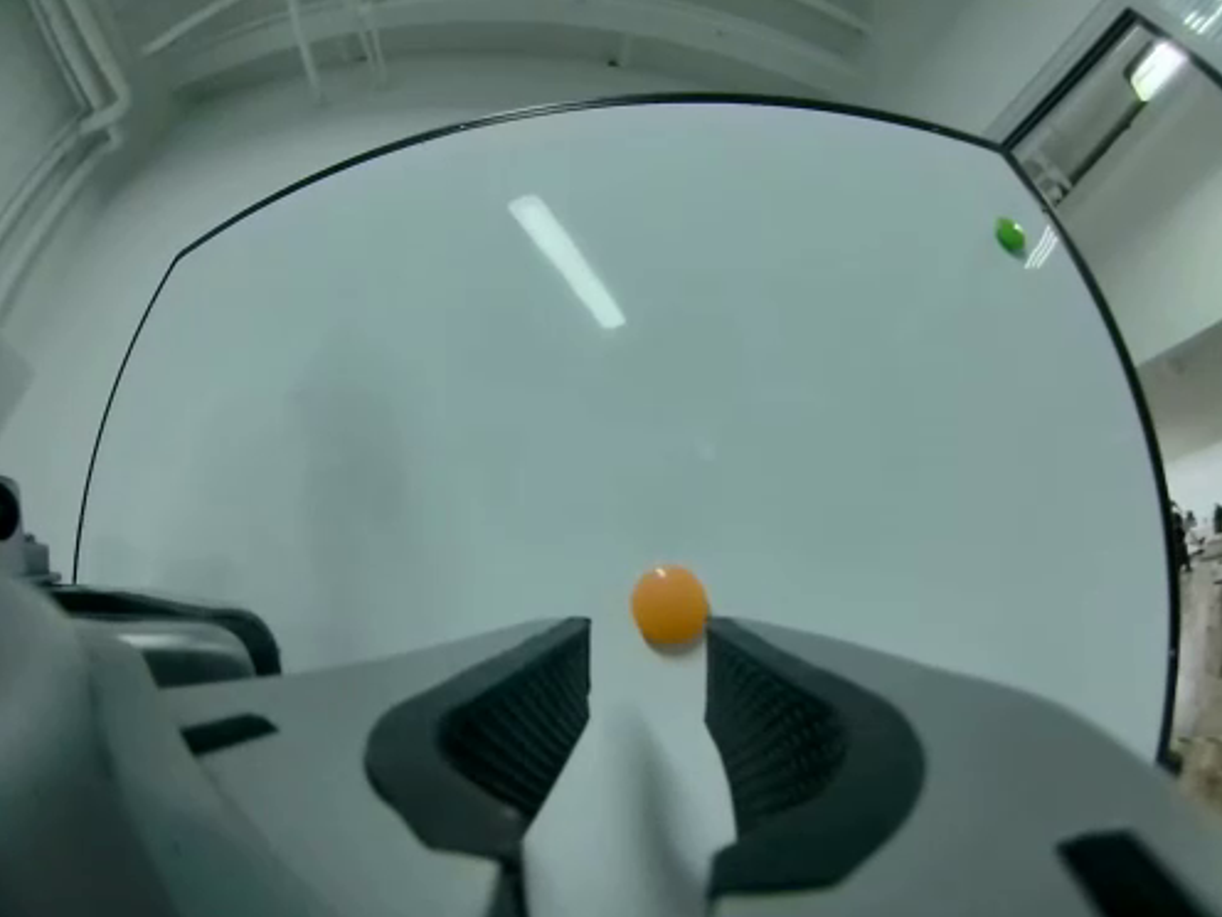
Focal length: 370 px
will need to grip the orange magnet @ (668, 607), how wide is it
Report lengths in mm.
roughly 30 millimeters
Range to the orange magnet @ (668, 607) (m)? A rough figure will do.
0.14 meters or so.
